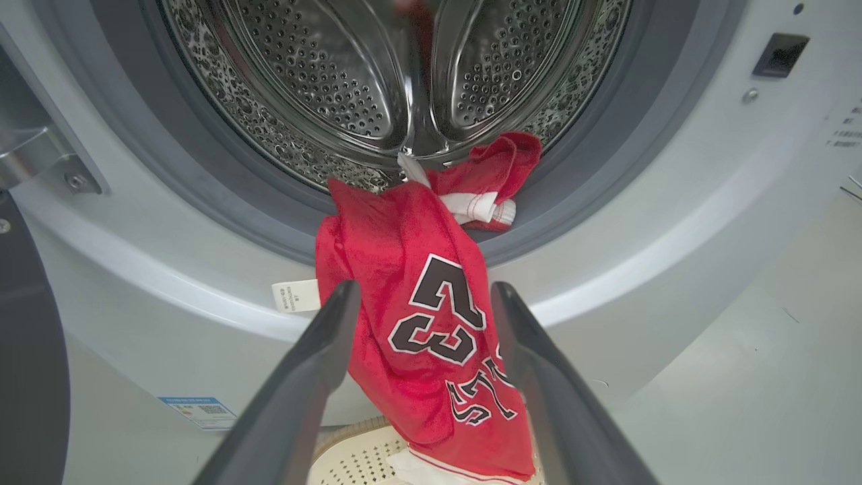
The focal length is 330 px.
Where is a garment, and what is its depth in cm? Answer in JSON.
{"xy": [396, 244], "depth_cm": 23.0}
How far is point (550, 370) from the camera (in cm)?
7.2
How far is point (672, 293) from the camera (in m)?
0.254
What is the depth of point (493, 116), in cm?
50.4
